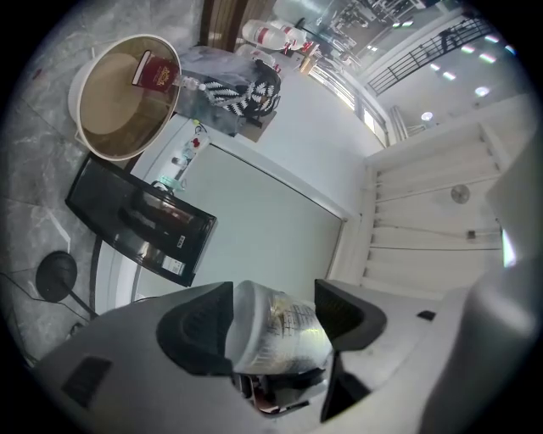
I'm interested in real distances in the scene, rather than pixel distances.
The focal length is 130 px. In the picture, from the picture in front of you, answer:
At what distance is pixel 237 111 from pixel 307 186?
1022mm

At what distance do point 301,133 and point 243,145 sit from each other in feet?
2.62

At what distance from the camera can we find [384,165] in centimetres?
170.2

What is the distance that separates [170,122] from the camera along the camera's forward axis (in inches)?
34.38

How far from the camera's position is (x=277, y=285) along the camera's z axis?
1.35 m

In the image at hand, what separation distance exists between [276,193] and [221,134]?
86.4cm

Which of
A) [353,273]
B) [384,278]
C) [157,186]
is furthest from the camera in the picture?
[353,273]

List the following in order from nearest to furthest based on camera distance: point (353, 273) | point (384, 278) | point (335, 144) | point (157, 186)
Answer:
point (157, 186)
point (384, 278)
point (353, 273)
point (335, 144)

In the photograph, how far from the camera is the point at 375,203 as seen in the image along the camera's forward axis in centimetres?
174.0

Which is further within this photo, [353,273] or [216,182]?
[353,273]

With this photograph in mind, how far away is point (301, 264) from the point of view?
149.2cm

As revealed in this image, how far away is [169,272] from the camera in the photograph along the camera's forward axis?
488 millimetres

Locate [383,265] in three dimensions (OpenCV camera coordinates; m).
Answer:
(1.395, 0.617, 1.252)

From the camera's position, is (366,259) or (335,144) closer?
(366,259)

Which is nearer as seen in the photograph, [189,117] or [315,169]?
[189,117]

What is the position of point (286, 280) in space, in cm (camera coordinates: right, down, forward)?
(15.4, 73.9, 139.5)

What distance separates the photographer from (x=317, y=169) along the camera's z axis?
146.0 cm

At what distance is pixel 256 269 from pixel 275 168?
111.0 centimetres

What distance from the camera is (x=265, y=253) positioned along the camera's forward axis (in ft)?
4.40

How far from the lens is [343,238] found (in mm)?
1729

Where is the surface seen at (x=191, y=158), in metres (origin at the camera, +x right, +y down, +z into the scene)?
(-0.815, -0.581, 1.082)

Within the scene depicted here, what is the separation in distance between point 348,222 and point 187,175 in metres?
2.18

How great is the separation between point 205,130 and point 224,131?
22.7 centimetres
